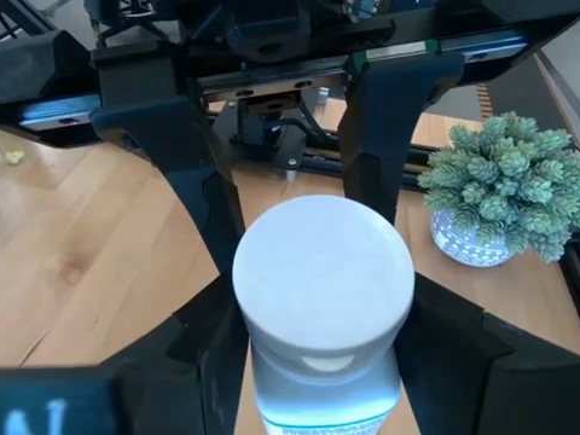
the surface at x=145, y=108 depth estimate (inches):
4.5
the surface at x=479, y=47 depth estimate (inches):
4.8
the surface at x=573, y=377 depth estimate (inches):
1.8
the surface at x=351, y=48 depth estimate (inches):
4.9
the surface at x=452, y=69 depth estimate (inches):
4.8
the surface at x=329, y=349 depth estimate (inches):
2.9
